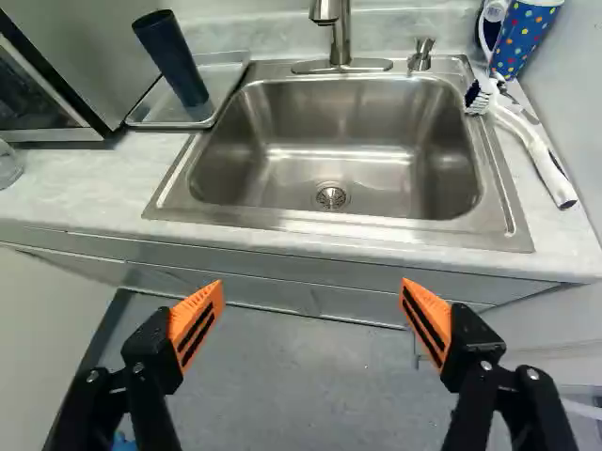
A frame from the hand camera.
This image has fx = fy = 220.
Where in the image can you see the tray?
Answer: <169, 125>
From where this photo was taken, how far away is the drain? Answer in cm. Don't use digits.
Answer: sixty-six centimetres
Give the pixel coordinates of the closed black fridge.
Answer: not found
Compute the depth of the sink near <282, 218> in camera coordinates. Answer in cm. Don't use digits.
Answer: thirty-seven centimetres
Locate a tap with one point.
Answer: <340, 33>
